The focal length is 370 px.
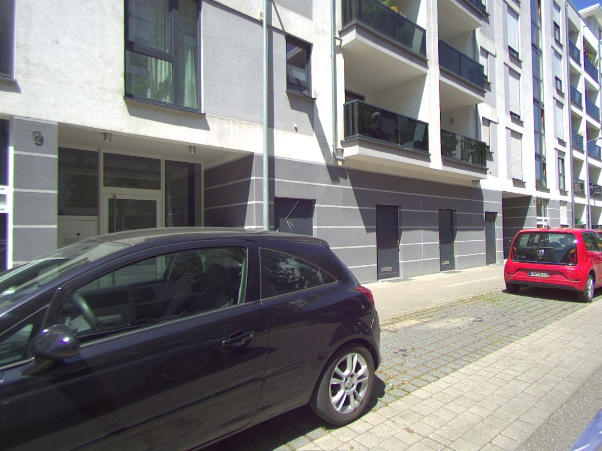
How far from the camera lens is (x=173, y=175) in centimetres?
1207

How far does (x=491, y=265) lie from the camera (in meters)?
14.4

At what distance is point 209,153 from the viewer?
30.4 feet

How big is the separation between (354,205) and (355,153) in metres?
1.37

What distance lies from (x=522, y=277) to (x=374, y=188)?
424 cm

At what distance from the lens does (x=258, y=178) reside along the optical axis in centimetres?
804

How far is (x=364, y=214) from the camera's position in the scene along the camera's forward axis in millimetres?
10105

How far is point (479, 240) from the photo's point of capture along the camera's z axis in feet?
46.5

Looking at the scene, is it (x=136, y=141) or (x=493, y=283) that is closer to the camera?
(x=136, y=141)

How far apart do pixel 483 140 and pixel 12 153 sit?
13563mm

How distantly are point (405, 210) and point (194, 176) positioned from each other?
247 inches

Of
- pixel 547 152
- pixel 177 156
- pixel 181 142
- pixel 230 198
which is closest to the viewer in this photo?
pixel 181 142

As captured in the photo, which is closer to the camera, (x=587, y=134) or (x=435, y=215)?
(x=435, y=215)

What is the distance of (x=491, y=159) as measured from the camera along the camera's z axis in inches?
596

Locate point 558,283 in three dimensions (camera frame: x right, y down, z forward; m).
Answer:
(5.29, 1.14, 7.47)

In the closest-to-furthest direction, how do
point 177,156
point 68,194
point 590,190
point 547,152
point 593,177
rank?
1. point 177,156
2. point 68,194
3. point 547,152
4. point 590,190
5. point 593,177

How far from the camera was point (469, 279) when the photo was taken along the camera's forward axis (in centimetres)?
1054

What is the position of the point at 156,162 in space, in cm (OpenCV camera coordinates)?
(-356, -149, 937)

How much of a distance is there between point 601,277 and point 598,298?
440mm

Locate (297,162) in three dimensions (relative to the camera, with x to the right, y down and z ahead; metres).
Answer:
(-0.09, -1.42, 8.72)

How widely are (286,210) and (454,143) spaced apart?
9249 mm

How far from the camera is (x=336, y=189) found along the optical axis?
9474 mm

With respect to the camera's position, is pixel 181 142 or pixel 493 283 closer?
pixel 181 142
